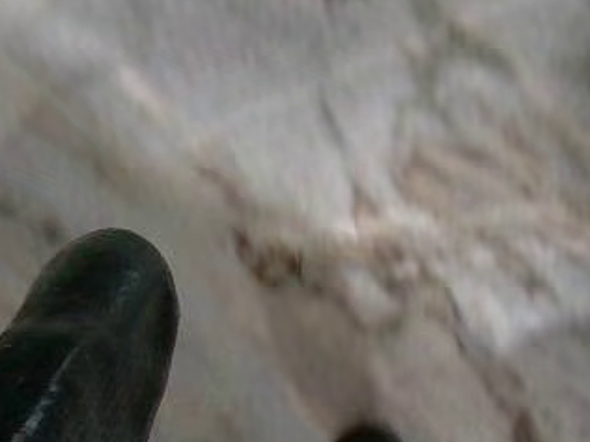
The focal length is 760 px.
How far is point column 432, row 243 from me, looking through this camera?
67.7 cm.
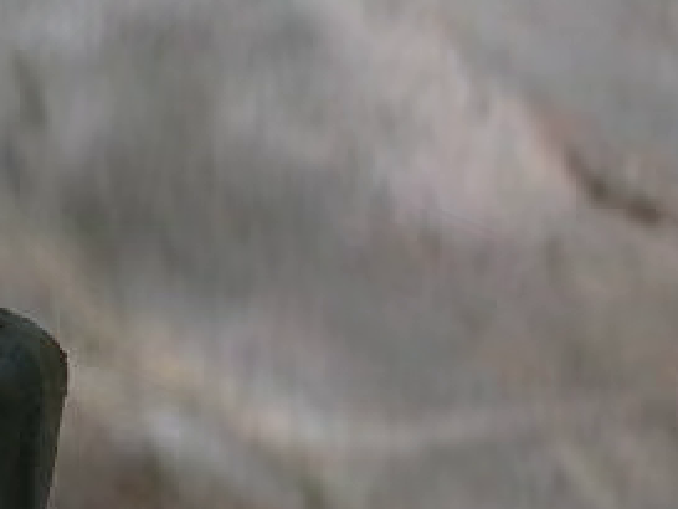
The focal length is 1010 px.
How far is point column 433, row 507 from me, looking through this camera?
66.0 cm.
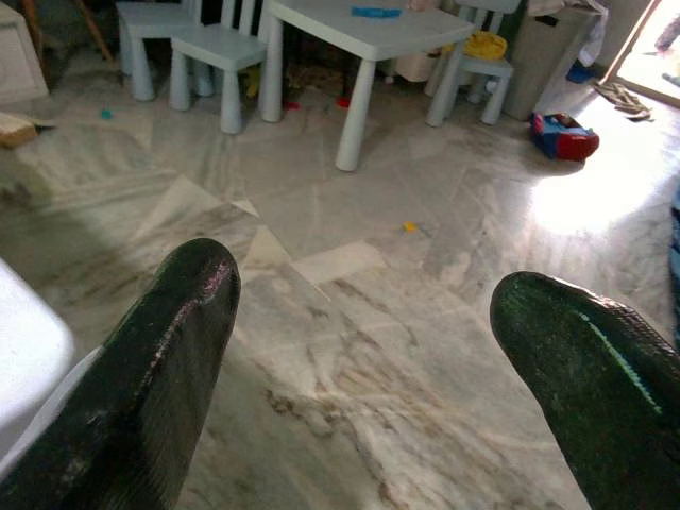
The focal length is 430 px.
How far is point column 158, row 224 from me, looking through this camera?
125.0 cm.
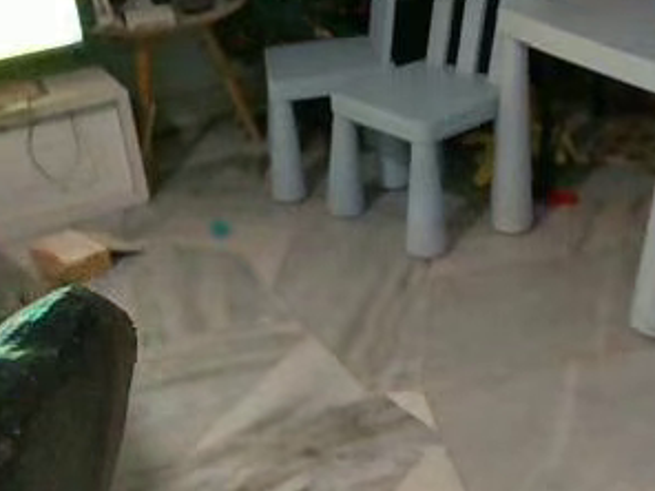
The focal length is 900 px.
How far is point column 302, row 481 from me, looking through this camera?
126.9 cm.
